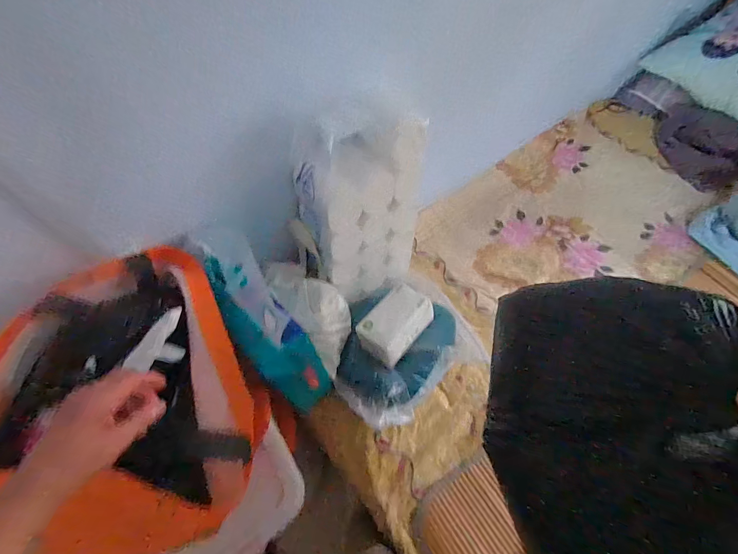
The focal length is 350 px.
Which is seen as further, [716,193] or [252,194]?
[716,193]

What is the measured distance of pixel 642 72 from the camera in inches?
51.53

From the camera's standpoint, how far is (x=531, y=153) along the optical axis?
1.271 m

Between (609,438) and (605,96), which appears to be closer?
(609,438)

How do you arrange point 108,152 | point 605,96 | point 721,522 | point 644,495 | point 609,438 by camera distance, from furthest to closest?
point 605,96 → point 108,152 → point 609,438 → point 644,495 → point 721,522

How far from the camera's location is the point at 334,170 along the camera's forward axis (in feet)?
1.905

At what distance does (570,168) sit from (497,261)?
1.817ft

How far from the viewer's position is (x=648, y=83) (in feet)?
4.296

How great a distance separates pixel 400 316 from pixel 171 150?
0.538m

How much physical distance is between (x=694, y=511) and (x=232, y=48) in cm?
92.2

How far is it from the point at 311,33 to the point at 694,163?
4.522 feet

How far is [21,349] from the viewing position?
0.476 m

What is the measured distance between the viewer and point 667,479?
36.5cm

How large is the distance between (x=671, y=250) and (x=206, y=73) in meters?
1.336

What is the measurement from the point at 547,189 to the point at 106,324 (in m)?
1.302

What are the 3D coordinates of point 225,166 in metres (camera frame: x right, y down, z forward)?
(-0.280, -0.217, 0.686)

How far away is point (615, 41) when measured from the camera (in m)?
1.227

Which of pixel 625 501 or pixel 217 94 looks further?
pixel 217 94

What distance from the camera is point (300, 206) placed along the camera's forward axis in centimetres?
74.5

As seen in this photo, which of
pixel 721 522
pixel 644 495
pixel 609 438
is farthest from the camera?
pixel 609 438

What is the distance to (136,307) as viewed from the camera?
0.563m

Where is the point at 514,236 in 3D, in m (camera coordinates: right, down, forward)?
(0.463, -0.129, 1.111)

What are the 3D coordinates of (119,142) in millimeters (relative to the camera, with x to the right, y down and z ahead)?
(-395, -213, 558)
